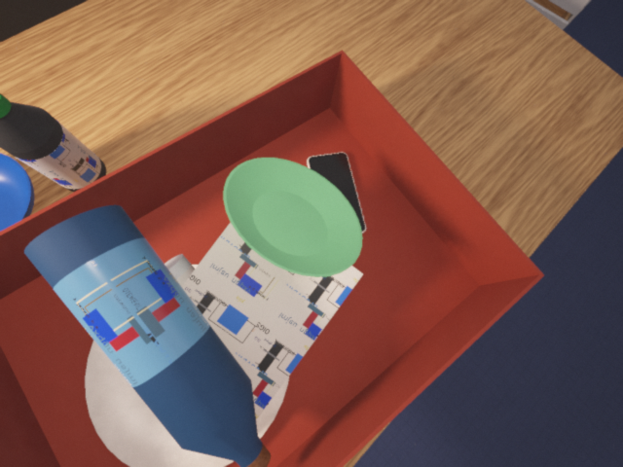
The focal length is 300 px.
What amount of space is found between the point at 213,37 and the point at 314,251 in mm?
480

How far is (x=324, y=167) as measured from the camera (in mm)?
504

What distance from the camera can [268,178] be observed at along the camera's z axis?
38.6 centimetres

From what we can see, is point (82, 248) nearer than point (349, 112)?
Yes

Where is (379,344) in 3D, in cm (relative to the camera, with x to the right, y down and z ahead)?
(9.8, 16.2, 44.2)

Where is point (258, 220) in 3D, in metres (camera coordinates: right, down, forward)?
(-0.060, -0.015, 0.346)

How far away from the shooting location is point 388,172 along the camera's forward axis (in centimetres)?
51.0

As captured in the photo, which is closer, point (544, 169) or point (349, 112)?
point (349, 112)

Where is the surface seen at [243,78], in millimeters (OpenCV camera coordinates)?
(-122, -281, 551)

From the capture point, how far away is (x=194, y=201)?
476 millimetres

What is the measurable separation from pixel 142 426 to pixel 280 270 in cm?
26.0

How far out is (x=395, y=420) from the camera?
102.4 centimetres

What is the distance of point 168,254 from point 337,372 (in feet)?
0.973

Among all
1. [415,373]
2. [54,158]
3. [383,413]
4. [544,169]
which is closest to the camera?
[383,413]

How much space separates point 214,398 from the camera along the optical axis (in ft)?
0.942

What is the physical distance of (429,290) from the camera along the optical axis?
0.471 m

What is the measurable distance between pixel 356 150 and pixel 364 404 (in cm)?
38.6

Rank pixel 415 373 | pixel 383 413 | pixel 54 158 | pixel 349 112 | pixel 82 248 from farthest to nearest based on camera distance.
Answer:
pixel 349 112, pixel 54 158, pixel 415 373, pixel 383 413, pixel 82 248

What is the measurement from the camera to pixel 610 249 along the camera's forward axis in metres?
1.279

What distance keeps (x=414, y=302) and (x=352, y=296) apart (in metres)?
0.095

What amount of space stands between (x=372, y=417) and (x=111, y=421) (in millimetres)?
317

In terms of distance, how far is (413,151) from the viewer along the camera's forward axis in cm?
43.0
